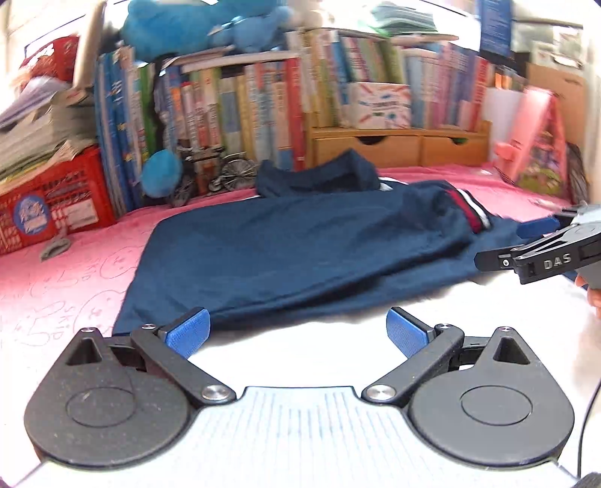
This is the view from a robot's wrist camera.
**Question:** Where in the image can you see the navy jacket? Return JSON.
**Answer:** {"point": [308, 248]}

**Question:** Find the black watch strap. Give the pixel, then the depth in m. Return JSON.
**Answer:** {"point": null, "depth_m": null}

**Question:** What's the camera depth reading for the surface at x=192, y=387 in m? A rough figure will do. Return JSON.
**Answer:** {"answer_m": 0.06}

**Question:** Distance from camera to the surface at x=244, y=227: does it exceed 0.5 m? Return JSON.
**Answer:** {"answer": false}

